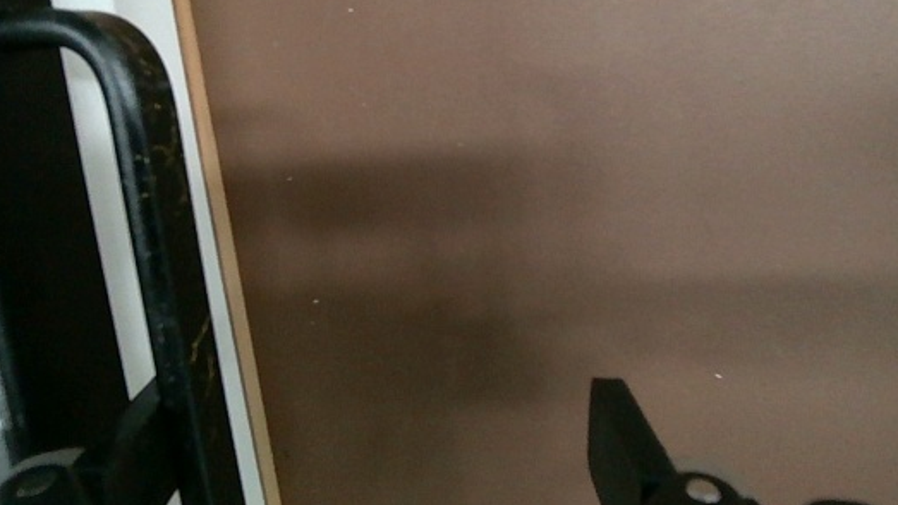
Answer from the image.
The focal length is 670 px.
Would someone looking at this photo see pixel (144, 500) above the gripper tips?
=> no
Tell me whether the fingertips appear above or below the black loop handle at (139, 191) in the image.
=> below
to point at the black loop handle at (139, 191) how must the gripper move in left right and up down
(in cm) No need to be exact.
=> 4 left and 6 up
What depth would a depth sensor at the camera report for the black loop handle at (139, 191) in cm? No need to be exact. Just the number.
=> 12
